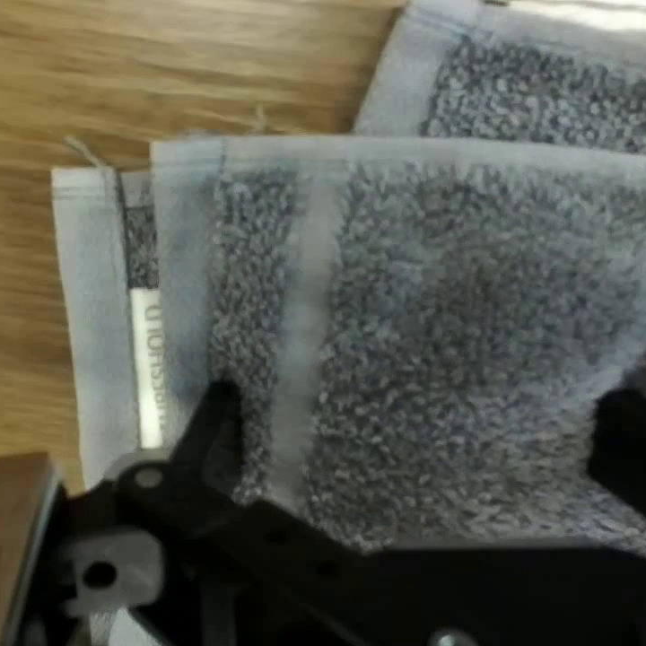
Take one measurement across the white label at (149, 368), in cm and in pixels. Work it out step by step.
Physical size ≈ 4.0 cm
Endpoints: (144, 288), (154, 448)
Apparent size = √((154 - 144)² + (448 - 288)²) = 160 px
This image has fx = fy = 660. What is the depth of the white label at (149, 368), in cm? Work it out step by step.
Depth = focal length · physical size / apparent size = 660 · 4.0 / 160 = 16.5 cm
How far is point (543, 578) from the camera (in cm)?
9.0
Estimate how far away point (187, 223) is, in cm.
14.8
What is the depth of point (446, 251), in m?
0.14
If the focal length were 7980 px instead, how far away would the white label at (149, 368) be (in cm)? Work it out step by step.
Depth = focal length · physical size / apparent size = 7980 · 4.0 / 160 = 199.5 cm
